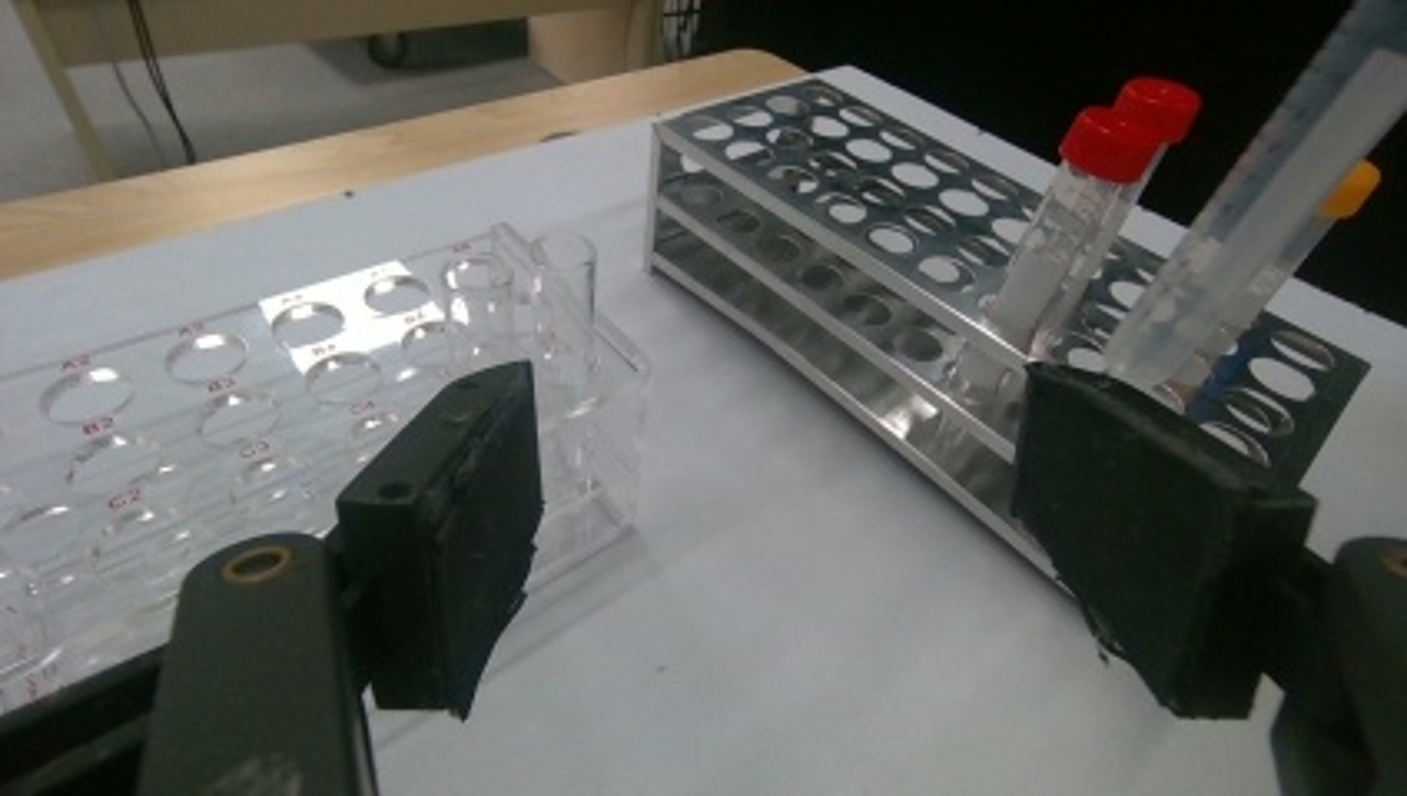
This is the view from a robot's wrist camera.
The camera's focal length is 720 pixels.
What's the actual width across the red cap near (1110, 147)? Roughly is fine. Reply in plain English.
Width-wise, the red cap near (1110, 147) comes in at 20 mm.
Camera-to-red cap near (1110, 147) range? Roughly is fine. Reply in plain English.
The red cap near (1110, 147) appears at a camera distance of 176 mm.
